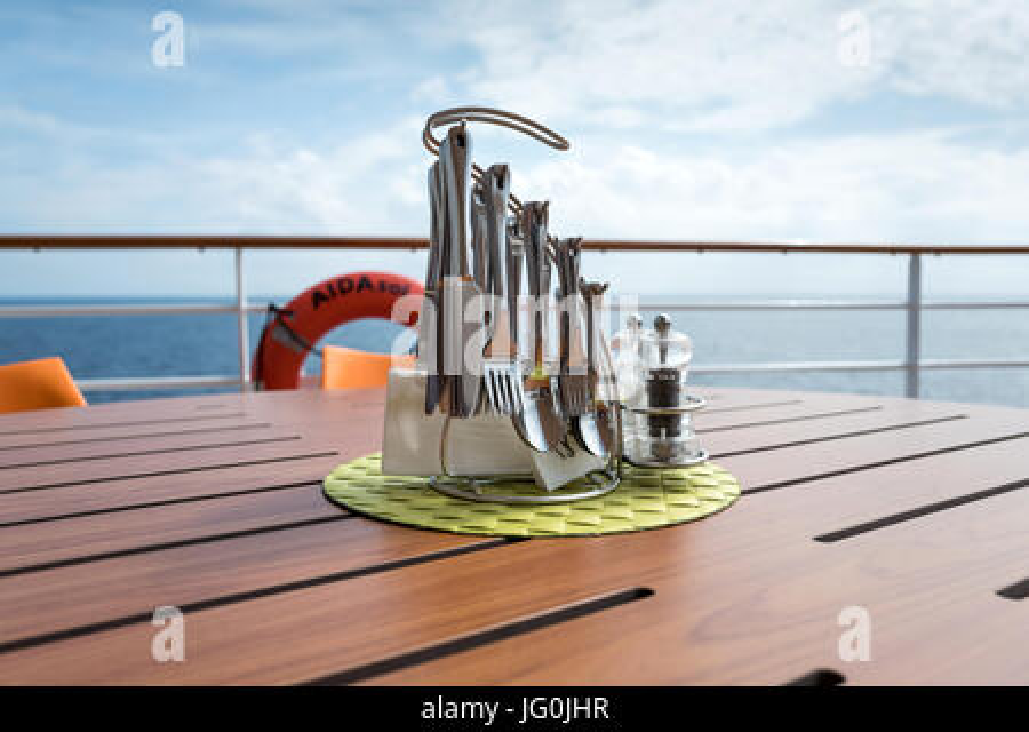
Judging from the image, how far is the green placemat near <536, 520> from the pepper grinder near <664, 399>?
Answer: 21.0 cm
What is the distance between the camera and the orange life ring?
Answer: 327.7 cm
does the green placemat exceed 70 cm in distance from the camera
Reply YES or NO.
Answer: YES
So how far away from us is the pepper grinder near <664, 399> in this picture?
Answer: 101.1 cm
